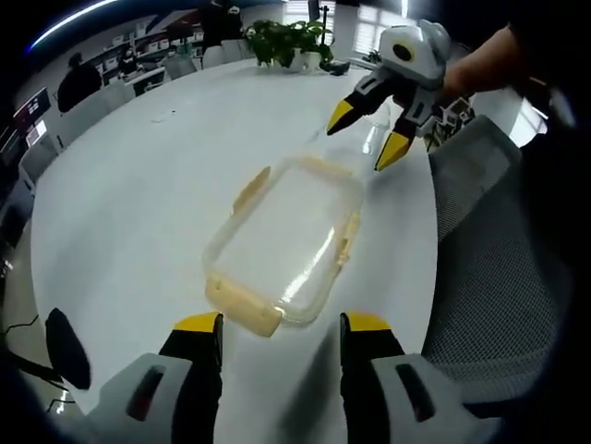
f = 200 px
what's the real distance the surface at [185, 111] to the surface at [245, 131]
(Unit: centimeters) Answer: The Euclidean distance from the surface at [185, 111] to the surface at [245, 131] measures 23.1 centimetres.
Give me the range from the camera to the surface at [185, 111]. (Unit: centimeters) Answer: The estimated depth of the surface at [185, 111] from the camera is 37.4 centimetres.
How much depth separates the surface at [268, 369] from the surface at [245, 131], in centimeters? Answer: The camera's distance to the surface at [245, 131] is greater than its distance to the surface at [268, 369] by 18.7 centimetres.
